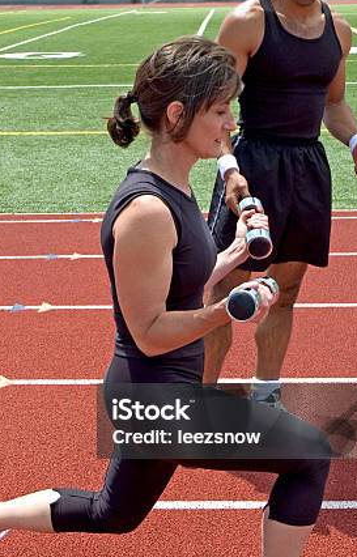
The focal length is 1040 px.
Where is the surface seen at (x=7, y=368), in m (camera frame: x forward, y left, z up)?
(6.32, 1.04, -0.54)

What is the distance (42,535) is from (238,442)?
4.55 feet

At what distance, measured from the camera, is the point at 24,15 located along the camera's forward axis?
48.9 meters

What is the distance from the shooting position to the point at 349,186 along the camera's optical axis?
37.4 ft

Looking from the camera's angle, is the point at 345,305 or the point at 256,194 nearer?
the point at 256,194

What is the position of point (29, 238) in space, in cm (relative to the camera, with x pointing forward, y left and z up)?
(944, 135, 36)

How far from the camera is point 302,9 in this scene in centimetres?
479

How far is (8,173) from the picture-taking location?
489 inches

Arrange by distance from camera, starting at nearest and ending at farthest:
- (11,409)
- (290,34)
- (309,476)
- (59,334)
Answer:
(309,476) < (290,34) < (11,409) < (59,334)

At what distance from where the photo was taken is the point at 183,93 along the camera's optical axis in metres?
3.18

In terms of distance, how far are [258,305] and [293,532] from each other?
2.91 ft

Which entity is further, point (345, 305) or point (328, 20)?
point (345, 305)

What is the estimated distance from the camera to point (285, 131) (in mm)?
4949

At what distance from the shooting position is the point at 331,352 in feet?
21.5

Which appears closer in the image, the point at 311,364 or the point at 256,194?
the point at 256,194

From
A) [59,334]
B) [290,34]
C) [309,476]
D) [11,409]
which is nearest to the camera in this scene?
[309,476]

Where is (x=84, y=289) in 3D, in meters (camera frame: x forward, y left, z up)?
(7.91, 0.71, -0.08)

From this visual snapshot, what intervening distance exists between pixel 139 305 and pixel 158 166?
1.50 ft

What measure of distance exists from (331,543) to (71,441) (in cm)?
155

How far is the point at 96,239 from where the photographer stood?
9.38 meters

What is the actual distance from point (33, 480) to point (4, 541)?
553 mm

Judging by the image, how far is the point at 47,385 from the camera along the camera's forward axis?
6034mm

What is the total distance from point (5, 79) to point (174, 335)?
1893 cm
